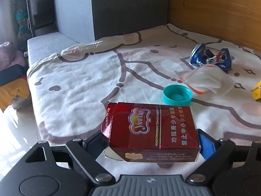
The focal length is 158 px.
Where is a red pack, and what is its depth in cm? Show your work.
Pixel: (152, 129)
Edge pixels: (101, 131), (198, 135)
Size in pixels = sqrt((198 - 101)**2 + (135 - 131)**2) = 97 px
Real size ~ 7.9 cm
Distance = focal length * real size / size in pixels = 158 * 7.9 / 97 = 12.9 cm
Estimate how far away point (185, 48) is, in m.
0.486
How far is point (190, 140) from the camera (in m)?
0.117
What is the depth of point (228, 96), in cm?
27.7
